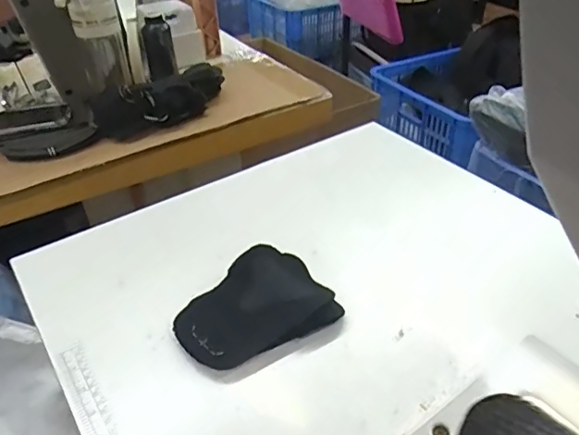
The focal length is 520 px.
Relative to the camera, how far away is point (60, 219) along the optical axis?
0.750 metres

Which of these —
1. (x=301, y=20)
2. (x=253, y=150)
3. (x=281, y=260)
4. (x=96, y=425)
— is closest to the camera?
(x=96, y=425)

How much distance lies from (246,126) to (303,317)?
412mm

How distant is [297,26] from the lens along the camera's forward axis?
1831mm

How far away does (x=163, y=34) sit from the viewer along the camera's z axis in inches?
32.28

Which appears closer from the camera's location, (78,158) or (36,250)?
(36,250)

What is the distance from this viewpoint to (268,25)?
198.4 centimetres

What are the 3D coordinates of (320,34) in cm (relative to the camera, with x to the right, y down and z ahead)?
(11.3, -66.5, 187.5)

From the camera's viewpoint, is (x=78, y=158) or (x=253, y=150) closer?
(x=78, y=158)

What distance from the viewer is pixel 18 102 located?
0.878 m

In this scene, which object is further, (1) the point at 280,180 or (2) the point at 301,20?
(2) the point at 301,20

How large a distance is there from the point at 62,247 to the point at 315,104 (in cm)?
45.0

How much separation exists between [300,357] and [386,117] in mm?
1040

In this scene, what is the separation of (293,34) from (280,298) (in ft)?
5.146

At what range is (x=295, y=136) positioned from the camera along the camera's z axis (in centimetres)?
87.5

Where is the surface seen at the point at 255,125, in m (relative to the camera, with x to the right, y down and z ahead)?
(-0.052, -0.143, 0.800)

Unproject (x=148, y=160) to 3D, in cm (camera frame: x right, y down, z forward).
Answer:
(-20.2, -8.1, 73.7)

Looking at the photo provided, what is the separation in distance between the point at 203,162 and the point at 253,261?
0.332 m

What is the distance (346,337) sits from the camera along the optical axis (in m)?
0.469

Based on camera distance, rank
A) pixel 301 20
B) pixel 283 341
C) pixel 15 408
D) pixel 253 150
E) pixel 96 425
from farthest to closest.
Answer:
1. pixel 301 20
2. pixel 253 150
3. pixel 15 408
4. pixel 283 341
5. pixel 96 425

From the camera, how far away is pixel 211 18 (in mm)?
942

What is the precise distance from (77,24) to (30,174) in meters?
0.213

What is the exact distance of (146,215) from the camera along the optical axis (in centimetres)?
61.3
